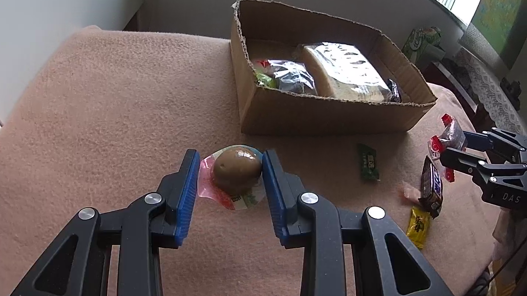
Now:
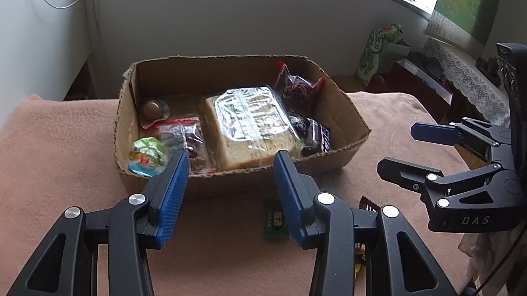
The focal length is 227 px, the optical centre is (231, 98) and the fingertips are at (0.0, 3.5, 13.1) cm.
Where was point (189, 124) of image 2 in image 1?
[296, 63]
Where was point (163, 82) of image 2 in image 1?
[259, 25]
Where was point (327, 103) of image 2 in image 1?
[397, 72]
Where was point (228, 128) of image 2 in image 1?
[332, 72]
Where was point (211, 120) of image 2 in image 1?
[312, 64]
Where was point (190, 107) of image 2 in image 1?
[283, 54]
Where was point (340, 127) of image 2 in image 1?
[409, 94]
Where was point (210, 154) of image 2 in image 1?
[317, 92]
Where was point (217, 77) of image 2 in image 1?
[305, 32]
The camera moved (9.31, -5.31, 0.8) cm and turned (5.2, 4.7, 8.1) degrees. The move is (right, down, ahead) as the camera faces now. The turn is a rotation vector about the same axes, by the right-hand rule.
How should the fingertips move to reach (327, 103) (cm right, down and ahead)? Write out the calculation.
Match in image 1: (397, 72)
Lens distortion: too large to triangulate
Depth by eye ≈ 29.5 cm
Right of the camera ≈ 13.3 cm
Down from the camera ≈ 0.6 cm
Offset = (right, down, depth) - fingertips = (13.3, 0.6, 29.5) - (0.0, 3.5, 13.1) = (13.3, -2.9, 16.4) cm
Between the fingers? no
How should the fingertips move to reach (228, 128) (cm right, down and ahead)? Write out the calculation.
Match in image 1: (332, 72)
Lens distortion: too large to triangulate
Depth by eye ≈ 23.5 cm
Right of the camera = (x - centre x) × depth / focal length = (228 - 231) × 23.5 / 227 = -0.3 cm
Down from the camera = (y - centre y) × depth / focal length = (128 - 98) × 23.5 / 227 = 3.1 cm
Offset = (right, down, depth) - fingertips = (-0.3, 3.1, 23.5) - (0.0, 3.5, 13.1) = (-0.3, -0.4, 10.4) cm
Between the fingers? no
